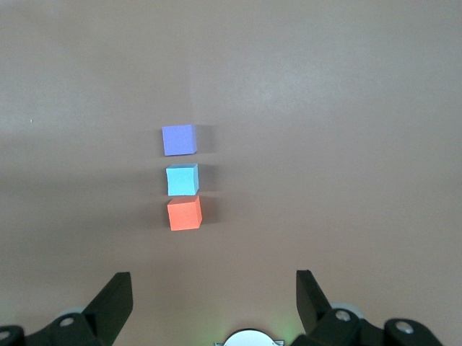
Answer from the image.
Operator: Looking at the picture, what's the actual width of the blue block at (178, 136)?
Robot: 6.7 centimetres, roughly.
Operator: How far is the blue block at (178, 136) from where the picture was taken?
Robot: 57.0 centimetres from the camera.
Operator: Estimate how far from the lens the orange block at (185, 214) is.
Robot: Roughly 60.3 centimetres from the viewpoint.
